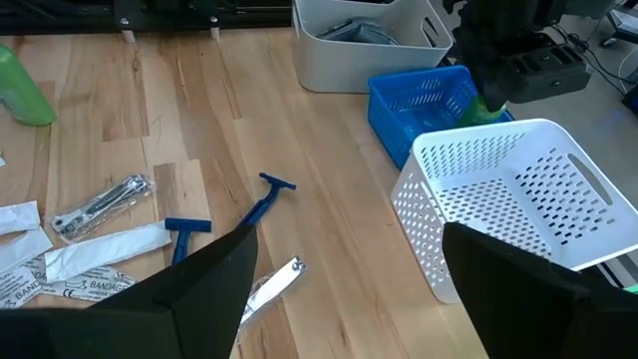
The small green bottle at (x=477, y=116) sits on which side of the fingers, left or right?
Right.
If the end effector travels 11 cm straight along where it's pointed, does it stop short of the small green bottle at (x=477, y=116)?
Yes.
